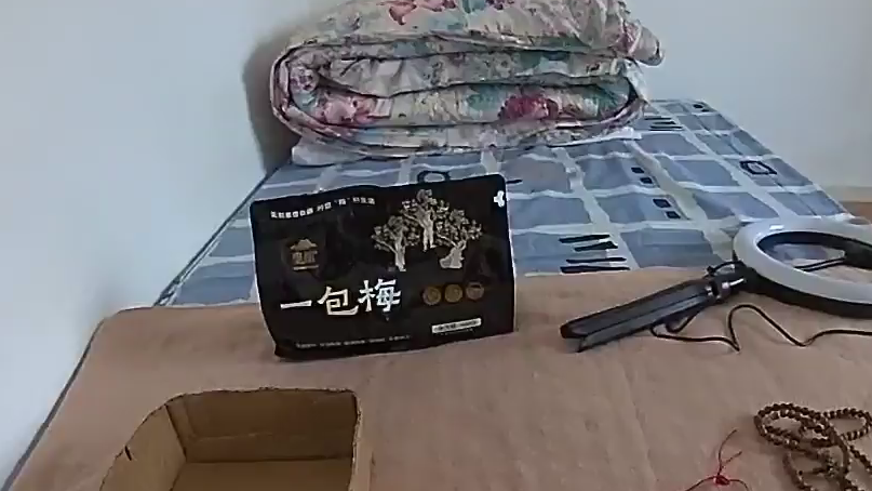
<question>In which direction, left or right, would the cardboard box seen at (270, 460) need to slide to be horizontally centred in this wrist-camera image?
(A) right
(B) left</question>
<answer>A</answer>
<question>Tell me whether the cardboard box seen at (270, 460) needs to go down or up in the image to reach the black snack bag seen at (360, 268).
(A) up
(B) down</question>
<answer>A</answer>
